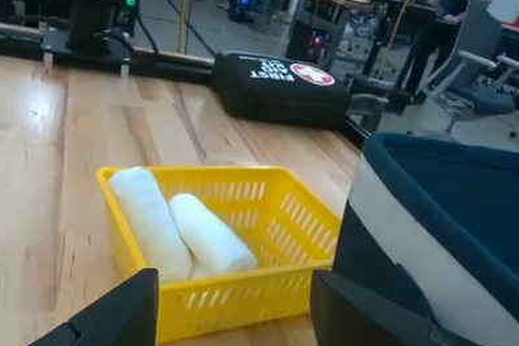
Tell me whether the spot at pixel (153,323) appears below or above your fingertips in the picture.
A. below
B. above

A

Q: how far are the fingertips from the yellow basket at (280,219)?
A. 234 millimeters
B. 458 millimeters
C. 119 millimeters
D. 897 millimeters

A

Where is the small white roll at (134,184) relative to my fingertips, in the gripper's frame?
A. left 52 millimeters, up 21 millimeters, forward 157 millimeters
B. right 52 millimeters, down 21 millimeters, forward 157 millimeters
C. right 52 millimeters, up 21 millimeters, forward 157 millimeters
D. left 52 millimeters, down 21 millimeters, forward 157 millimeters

D

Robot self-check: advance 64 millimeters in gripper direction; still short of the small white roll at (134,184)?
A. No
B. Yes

B

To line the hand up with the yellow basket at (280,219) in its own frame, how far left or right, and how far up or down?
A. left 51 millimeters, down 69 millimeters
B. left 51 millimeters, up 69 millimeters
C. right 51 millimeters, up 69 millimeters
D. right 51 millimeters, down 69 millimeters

D

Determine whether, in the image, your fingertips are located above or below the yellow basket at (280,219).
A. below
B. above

A

